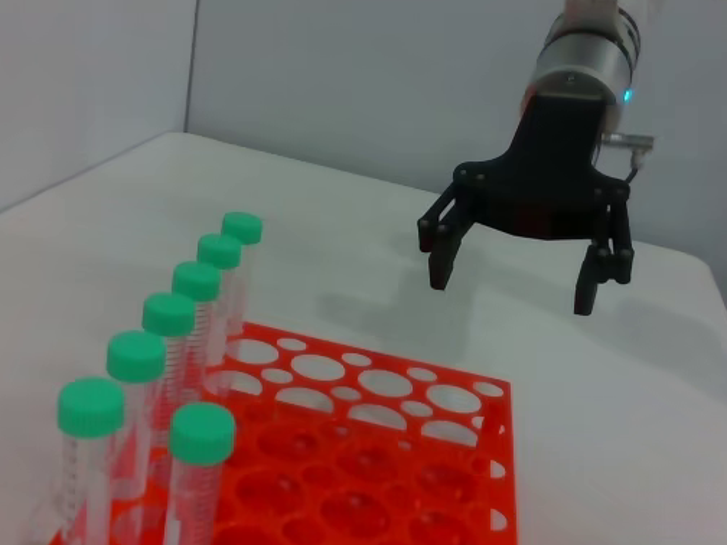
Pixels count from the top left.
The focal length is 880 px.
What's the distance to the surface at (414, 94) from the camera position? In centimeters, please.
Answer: 91.0 centimeters
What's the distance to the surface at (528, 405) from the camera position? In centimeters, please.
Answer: 57.2 centimeters
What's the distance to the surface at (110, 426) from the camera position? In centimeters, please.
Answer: 28.4 centimeters
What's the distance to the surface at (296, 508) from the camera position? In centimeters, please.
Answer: 35.7 centimeters
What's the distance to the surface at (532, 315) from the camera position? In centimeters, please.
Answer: 70.4 centimeters
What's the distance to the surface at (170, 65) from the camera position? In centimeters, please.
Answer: 90.0 centimeters
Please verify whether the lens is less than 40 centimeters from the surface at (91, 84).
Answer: No
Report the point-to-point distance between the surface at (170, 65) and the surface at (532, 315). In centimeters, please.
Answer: 45.8 centimeters
